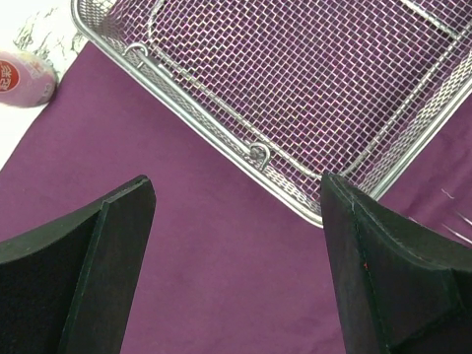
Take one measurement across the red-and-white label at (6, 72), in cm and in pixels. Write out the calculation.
Real size ≈ 2.2 cm
Edges: (4, 91), (8, 62)
Size in pixels = sqrt((8 - 4)^2 + (91 - 62)^2) = 29 px
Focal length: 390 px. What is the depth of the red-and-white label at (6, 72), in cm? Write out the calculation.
Distance from the camera = focal length * real size / size in pixels = 390 * 2.2 / 29 = 29.6 cm
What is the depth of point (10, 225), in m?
0.349
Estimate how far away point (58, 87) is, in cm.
34.5
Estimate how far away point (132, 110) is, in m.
0.333
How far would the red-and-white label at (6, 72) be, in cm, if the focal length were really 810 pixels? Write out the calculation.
Distance from the camera = focal length * real size / size in pixels = 810 * 2.2 / 29 = 61.4 cm
